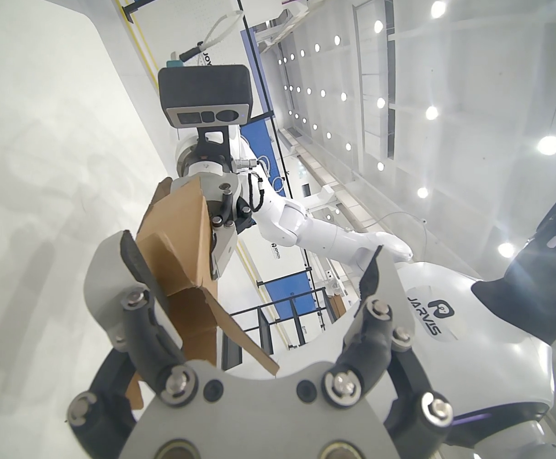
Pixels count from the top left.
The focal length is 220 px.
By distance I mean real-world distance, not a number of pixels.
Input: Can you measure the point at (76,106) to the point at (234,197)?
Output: Around 347 mm, point to point.
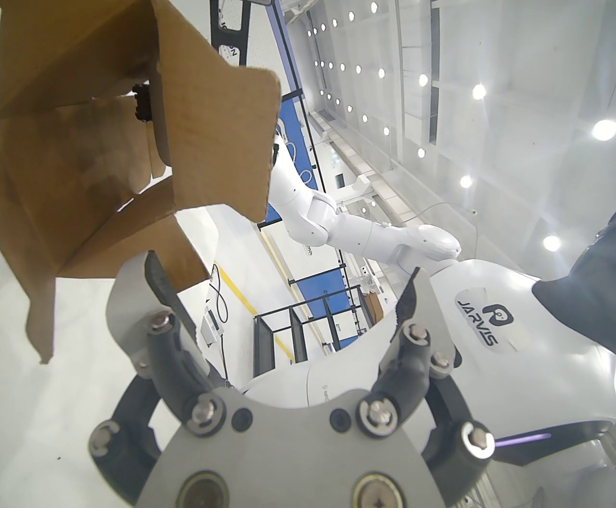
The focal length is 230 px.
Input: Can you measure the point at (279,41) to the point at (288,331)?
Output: Around 3262 mm, point to point.
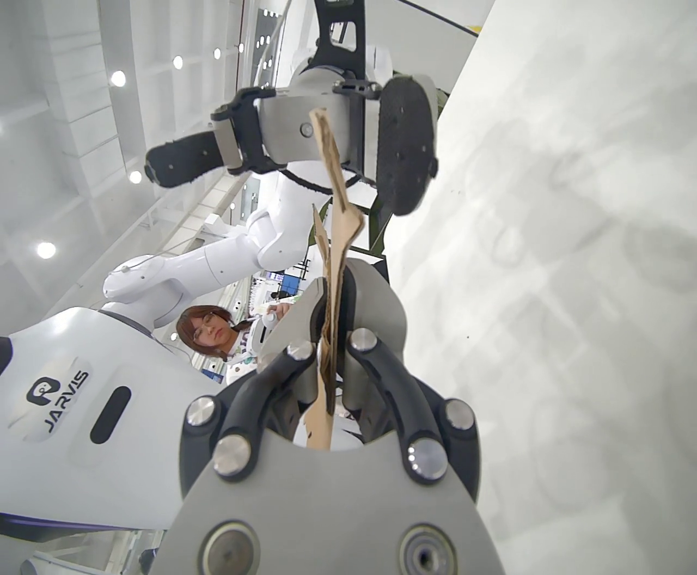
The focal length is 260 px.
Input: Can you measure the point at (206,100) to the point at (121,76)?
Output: Around 1829 mm, point to point.
